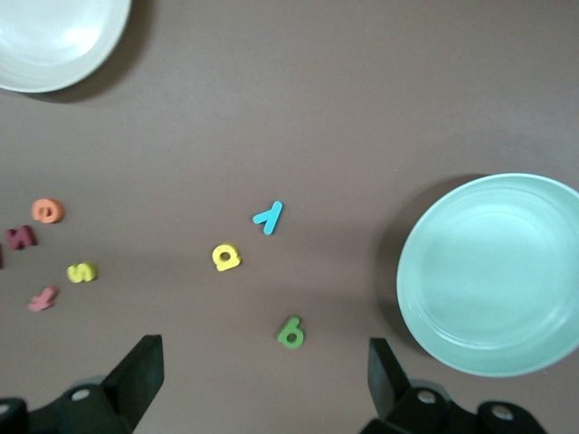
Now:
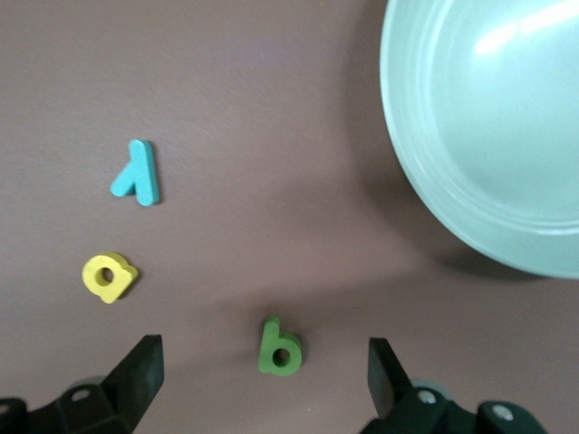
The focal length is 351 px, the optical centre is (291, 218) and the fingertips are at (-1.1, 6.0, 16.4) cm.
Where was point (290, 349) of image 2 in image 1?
[298, 335]
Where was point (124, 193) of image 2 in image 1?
[259, 222]
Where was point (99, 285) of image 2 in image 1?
[219, 259]
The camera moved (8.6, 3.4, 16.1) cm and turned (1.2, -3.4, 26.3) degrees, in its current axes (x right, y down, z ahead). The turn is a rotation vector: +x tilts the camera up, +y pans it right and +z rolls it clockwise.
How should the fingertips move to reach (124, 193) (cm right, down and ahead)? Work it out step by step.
Same point in image 1: (259, 222)
Lens distortion: small
With the camera's turn undone = (259, 222) rotated by (-1.2, 3.4, -26.3) degrees = (286, 238)
Parallax in x = 286 - 124 = 162 px
Pixels from centre = 286 - 291 = -5 px
Depth = (focal length * move right - pixels from centre * move ahead) / parallax = (351 * 8.6 - (-5) * 16.1) / 162 = (3018.6 - (-80.5)) / 162 = 3099.1 / 162 = 19.1 cm
Right of the camera = (x - centre x) * depth / focal length = (124 - 291) * 19.1 / 351 = -9.1 cm
Down from the camera = (y - centre y) * depth / focal length = (193 - 218) * 19.1 / 351 = -1.4 cm
Offset = (right, down, depth) - fingertips = (-9.1, -1.4, 19.1) - (-1.1, 6.0, 16.4) = (-8.0, -7.4, 2.7) cm
Between the fingers? no
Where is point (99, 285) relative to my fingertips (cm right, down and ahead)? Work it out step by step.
Same point in image 1: (219, 259)
Lens distortion: small
With the camera's turn undone = (219, 259) rotated by (-1.2, 3.4, -26.3) degrees = (267, 289)
Parallax in x = 267 - 99 = 168 px
Pixels from centre = 267 - 291 = -24 px
Depth = (focal length * move right - pixels from centre * move ahead) / parallax = (351 * 8.6 - (-24) * 16.1) / 168 = (3018.6 - (-386.4)) / 168 = 3405 / 168 = 20.3 cm
Right of the camera ≈ -11.3 cm
Down from the camera ≈ 3.9 cm
Offset = (right, down, depth) - fingertips = (-11.3, 3.9, 20.3) - (-1.1, 6.0, 16.4) = (-10.2, -2.1, 3.9) cm
Between the fingers? no
